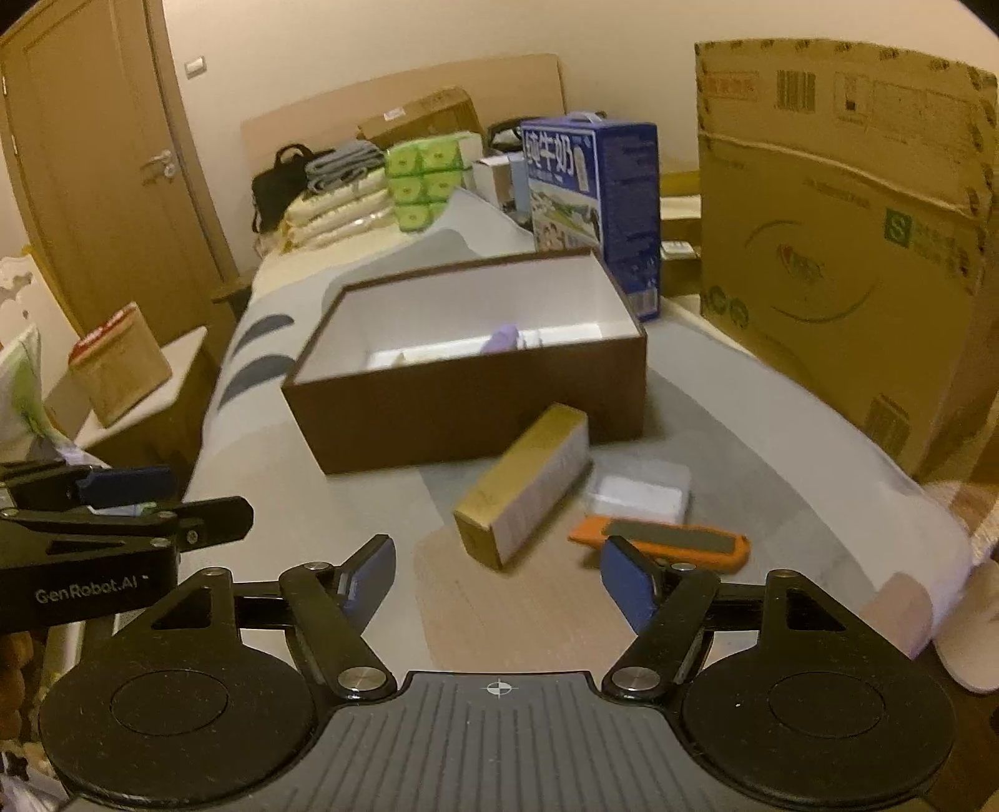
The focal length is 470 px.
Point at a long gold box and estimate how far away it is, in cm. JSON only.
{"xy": [522, 485], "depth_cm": 35.2}
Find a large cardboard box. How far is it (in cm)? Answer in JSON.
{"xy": [837, 238], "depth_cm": 32.3}
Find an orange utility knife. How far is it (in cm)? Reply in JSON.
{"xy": [662, 541], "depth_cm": 32.6}
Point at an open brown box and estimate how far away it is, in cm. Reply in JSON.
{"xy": [450, 400], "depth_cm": 41.7}
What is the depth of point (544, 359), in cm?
39.1
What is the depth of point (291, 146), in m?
1.380
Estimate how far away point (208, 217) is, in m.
1.464
